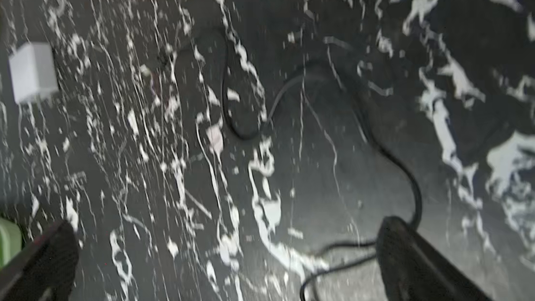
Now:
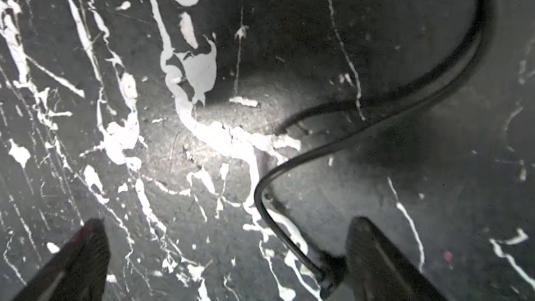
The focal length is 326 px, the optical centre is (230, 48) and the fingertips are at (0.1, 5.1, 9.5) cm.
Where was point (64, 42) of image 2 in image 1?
[205, 186]
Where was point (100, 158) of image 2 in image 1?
[216, 259]
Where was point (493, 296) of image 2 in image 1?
out of view
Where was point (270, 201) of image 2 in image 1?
out of view
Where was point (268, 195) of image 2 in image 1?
[311, 295]
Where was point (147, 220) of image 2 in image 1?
out of view
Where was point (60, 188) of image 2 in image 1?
[192, 276]
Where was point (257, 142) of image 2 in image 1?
[303, 261]
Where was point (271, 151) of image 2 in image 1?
[312, 268]
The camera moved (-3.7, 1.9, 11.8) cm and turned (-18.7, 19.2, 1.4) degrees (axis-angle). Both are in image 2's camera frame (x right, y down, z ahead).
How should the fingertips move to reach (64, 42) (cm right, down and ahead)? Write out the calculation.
In image 1: (205, 186)
Lens distortion: small, but non-square pixels can throw off triangulation
Estimated depth: about 13.0 cm
Right of the camera = (x - centre x) * depth / focal length = (64 - 230) * 13.0 / 326 = -6.6 cm
Down from the camera = (y - centre y) * depth / focal length = (42 - 48) * 13.0 / 326 = -0.2 cm
From the fingertips = (right, down, depth) - fingertips = (-6.6, -0.2, 13.0) - (0.1, 5.1, 9.5) = (-6.7, -5.3, 3.5) cm
Between the fingers? no
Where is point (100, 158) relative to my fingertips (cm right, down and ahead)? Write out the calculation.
In image 1: (216, 259)
Lens distortion: small, but non-square pixels can throw off triangulation
Estimated depth: about 14.1 cm
Right of the camera: about -5.6 cm
Down from the camera: about 4.4 cm
From the fingertips = (right, down, depth) - fingertips = (-5.6, 4.4, 14.1) - (0.1, 5.1, 9.5) = (-5.7, -0.7, 4.6) cm
Between the fingers? no
